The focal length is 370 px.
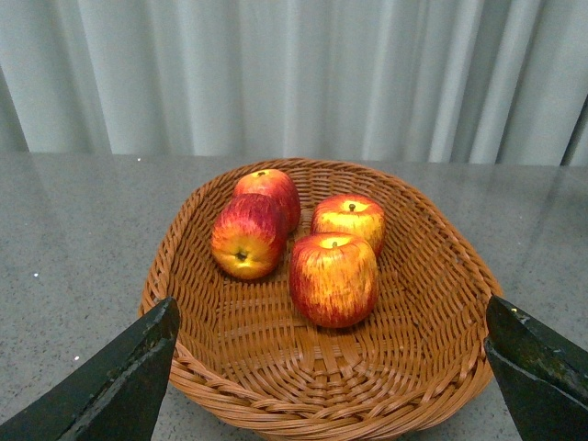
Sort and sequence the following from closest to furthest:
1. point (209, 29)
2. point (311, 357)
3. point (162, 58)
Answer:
point (311, 357)
point (209, 29)
point (162, 58)

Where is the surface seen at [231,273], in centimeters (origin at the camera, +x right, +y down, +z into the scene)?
(-5.4, 4.1, 31.9)

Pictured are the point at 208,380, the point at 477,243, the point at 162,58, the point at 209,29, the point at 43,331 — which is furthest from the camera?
the point at 162,58

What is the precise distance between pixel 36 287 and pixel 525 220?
558 mm

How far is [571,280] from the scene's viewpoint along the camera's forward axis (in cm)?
36.2

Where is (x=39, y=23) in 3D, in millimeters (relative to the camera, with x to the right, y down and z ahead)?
(-404, -322, 577)

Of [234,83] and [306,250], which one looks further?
[234,83]

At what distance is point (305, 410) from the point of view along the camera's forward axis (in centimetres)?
16.7

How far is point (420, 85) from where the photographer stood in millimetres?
620

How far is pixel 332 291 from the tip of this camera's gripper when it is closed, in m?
0.156

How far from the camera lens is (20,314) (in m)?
0.307

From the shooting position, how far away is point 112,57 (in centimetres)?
58.1

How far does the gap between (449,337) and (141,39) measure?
624 millimetres

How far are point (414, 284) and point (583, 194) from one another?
41.5 cm

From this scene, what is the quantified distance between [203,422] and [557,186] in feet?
2.005

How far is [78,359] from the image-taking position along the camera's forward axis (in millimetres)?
268

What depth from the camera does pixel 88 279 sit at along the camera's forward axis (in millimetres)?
349

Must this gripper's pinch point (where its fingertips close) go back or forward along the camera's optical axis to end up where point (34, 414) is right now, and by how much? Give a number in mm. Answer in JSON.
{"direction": "back", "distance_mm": 41}

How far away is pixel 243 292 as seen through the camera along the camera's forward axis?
320 mm

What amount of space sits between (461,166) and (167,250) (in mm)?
541

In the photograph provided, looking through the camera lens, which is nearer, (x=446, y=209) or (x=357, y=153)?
(x=446, y=209)

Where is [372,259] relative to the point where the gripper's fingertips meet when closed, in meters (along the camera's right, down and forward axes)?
(0.049, 0.003, 0.167)

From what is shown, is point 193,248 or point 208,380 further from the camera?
point 193,248

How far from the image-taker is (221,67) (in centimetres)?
60.3

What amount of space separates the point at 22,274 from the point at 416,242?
381mm

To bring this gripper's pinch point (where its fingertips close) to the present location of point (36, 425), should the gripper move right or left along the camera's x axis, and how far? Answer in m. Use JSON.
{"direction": "left", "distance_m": 0.050}

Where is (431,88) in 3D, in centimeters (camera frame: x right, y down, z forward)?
(23.3, -23.2, 61.7)
